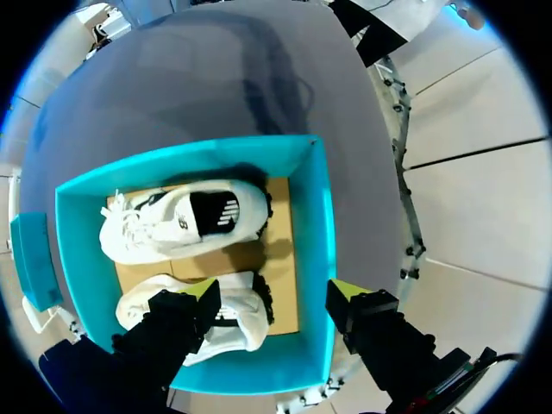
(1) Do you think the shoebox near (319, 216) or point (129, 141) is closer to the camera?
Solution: the shoebox near (319, 216)
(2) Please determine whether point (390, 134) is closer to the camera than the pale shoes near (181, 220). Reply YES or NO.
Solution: NO
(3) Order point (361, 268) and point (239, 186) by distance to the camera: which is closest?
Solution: point (239, 186)
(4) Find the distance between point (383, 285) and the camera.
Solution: 0.316 m
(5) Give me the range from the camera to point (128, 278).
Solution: 0.253 m
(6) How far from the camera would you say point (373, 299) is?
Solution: 0.068 m
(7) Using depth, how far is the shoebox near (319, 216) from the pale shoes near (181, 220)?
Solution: 0.151 m
